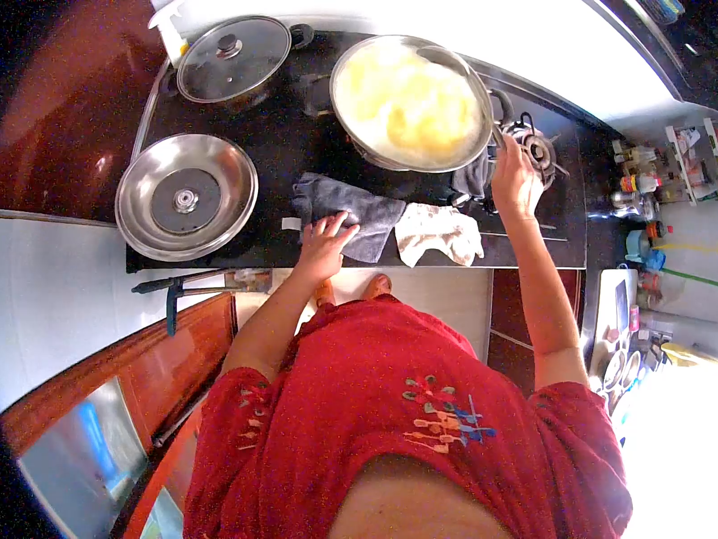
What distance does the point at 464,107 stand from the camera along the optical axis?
446mm

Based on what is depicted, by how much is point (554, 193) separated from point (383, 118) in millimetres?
633

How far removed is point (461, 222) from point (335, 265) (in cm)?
30.3

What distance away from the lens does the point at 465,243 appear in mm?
596

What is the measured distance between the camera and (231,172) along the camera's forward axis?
0.501 meters

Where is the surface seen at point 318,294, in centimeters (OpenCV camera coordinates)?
(-19.7, 11.9, 132.0)

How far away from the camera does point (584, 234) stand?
680 millimetres

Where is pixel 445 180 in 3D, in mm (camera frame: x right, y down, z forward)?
(195, -208, 592)

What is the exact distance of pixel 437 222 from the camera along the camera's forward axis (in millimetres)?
586

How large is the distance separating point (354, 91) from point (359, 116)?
57mm

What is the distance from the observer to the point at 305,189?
54.2 centimetres

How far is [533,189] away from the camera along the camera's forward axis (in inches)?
12.86

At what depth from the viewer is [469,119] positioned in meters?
0.448

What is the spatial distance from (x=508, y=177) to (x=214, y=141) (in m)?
0.590

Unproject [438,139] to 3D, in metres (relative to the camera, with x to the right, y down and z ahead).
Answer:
(0.137, -0.235, 0.442)

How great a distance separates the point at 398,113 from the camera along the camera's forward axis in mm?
436
